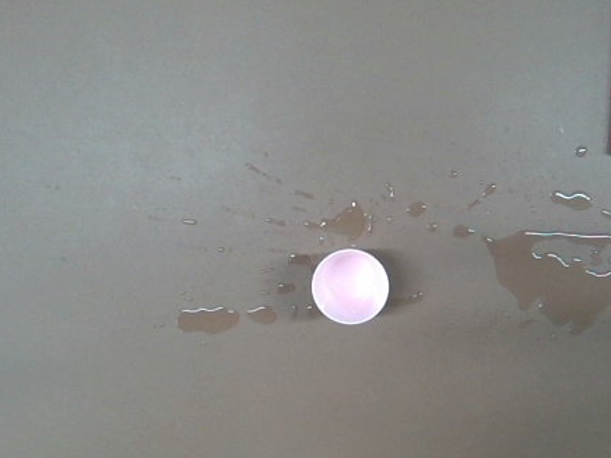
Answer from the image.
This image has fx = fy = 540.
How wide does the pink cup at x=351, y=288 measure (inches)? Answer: 3.0 inches
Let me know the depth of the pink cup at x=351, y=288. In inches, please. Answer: 22.9 inches
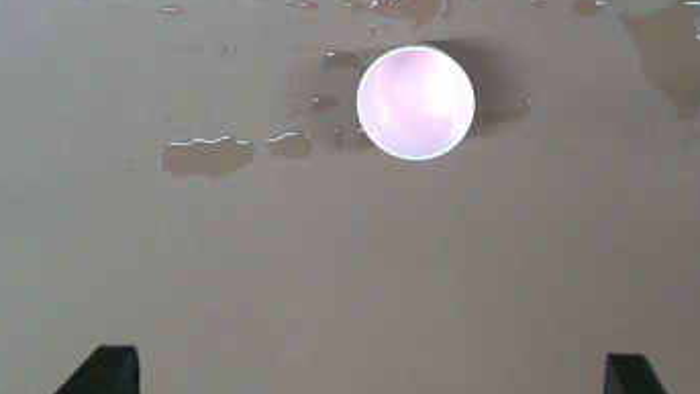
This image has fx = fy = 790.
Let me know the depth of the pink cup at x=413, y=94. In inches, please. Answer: 21.8 inches
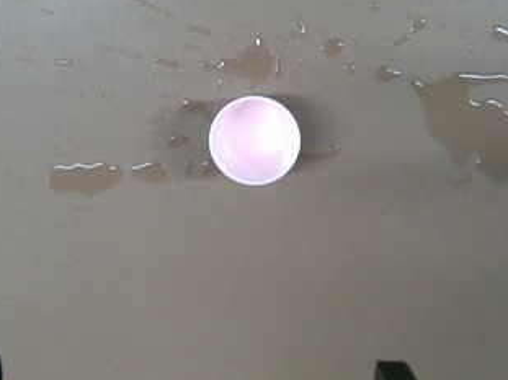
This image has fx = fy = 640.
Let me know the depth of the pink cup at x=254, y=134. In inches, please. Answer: 22.4 inches
